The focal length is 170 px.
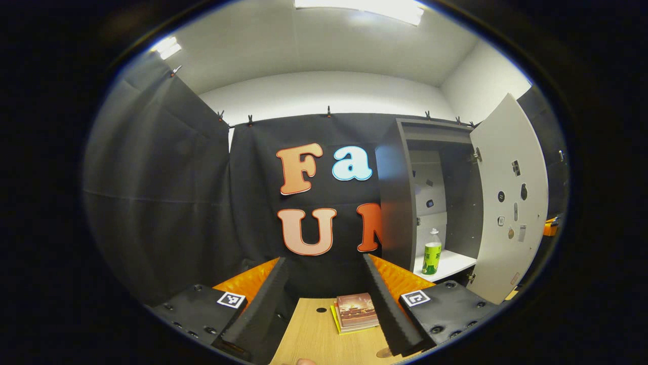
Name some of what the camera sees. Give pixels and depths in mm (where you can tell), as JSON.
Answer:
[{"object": "green bottle", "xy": [432, 252], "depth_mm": 432}, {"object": "cabinet shelf", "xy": [449, 263]}]

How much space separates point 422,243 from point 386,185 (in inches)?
16.49

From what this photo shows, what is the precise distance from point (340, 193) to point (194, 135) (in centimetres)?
88.6

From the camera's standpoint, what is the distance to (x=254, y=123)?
1.102m

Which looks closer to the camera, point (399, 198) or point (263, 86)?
point (399, 198)

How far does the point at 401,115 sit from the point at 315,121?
684mm

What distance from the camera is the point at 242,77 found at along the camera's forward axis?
182.5cm

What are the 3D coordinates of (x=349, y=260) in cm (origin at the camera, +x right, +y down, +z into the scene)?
(15.4, 51.1, 85.7)

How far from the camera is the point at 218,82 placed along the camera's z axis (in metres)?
1.760

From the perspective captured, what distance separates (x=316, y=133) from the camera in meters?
1.039

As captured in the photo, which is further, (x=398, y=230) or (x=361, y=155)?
(x=361, y=155)

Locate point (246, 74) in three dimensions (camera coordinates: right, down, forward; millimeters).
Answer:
(-1212, -1962, 1770)

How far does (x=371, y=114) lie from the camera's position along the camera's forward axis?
1.074m

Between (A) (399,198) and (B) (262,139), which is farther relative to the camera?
(B) (262,139)

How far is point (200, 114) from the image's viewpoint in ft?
1.975

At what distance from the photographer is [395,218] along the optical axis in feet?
1.861

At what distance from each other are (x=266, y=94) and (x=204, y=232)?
2.067m

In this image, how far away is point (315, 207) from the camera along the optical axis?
0.924 m
